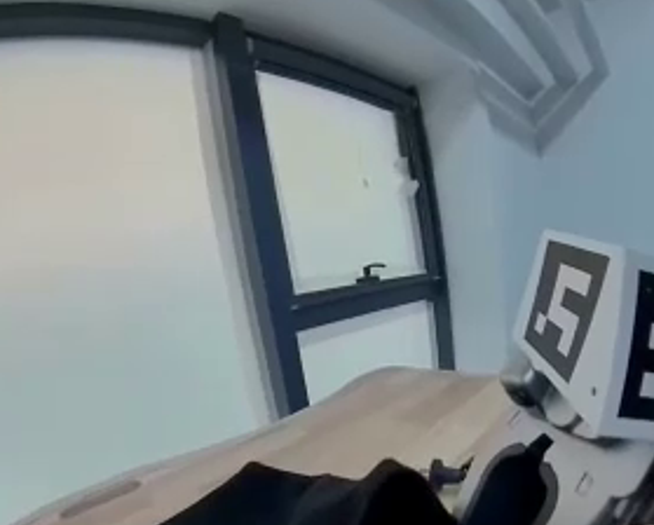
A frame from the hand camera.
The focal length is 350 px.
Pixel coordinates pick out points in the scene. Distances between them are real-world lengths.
Question: What's the length of the vector from the point at (455, 280) to the point at (411, 350)? A rough figure will do.
Answer: 369 millimeters.

Question: how far away is the point at (193, 69) from the camera in this shot
A rough figure will do.
Answer: 986 millimeters.

Question: If I'm looking through this camera, how far away is the point at (561, 420)? A rough figure will do.
Answer: 130 millimeters.

Question: what is distance of the point at (411, 350) to the camera
A rough figure will do.
Answer: 1414 millimeters.

Question: Find the depth of the point at (66, 472). A rough figure will do.
Answer: 574 millimeters.

Question: Tell me if the point at (549, 366) is nearer to the camera than 260 millimeters. (yes/no)
Answer: Yes.

Question: What's the 3D distance the point at (549, 366) to the point at (38, 331)? A rough figure will do.
Answer: 860 millimeters.

